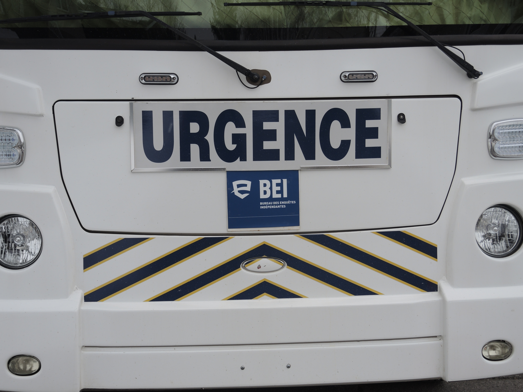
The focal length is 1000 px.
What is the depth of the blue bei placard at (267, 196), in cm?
349.4
